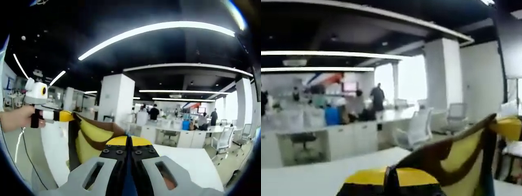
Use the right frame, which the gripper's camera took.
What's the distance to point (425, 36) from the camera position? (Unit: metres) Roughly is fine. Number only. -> 4.6
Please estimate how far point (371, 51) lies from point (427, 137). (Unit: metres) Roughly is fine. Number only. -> 4.4
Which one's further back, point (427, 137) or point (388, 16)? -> point (388, 16)
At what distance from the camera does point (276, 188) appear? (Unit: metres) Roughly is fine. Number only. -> 0.7
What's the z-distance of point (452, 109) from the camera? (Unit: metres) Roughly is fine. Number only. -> 3.9
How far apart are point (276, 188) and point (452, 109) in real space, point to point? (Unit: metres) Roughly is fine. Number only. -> 3.8
